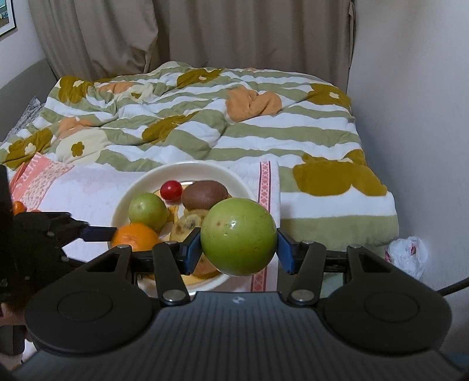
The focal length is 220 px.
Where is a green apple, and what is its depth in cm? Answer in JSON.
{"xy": [238, 232], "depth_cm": 11.2}
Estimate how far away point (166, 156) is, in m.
0.60
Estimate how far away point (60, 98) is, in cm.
86.8
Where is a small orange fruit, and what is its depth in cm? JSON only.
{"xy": [137, 234], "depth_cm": 22.3}
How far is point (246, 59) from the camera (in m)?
1.19
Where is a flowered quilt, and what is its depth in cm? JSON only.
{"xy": [175, 112], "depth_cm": 82.2}
